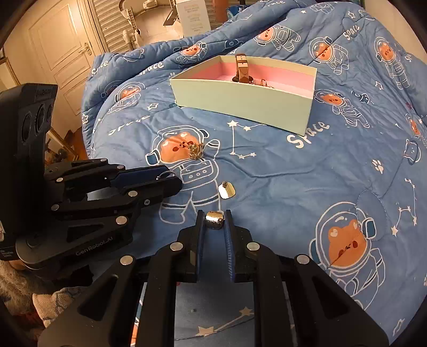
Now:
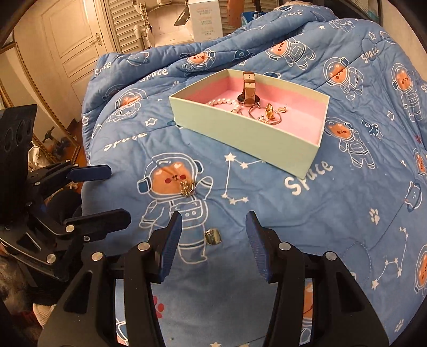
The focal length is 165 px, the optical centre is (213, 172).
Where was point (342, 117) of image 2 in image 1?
[332, 89]
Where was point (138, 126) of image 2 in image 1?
[141, 111]
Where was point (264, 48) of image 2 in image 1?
[252, 36]
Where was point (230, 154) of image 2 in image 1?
[232, 121]
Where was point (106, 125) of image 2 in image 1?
[108, 115]
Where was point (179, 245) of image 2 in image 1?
[193, 203]
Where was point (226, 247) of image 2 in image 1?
[242, 198]
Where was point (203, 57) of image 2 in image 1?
[195, 49]
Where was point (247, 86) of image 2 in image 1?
[240, 65]
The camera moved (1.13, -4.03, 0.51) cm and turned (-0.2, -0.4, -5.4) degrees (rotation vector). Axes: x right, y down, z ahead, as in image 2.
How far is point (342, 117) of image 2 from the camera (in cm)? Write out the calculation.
Same point in image 1: (332, 89)
Lens distortion: too large to triangulate
Estimated depth ≈ 22.7 cm
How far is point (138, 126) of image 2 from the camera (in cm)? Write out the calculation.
Same point in image 1: (141, 111)
Lens distortion: too large to triangulate
Estimated depth ≈ 24.3 cm
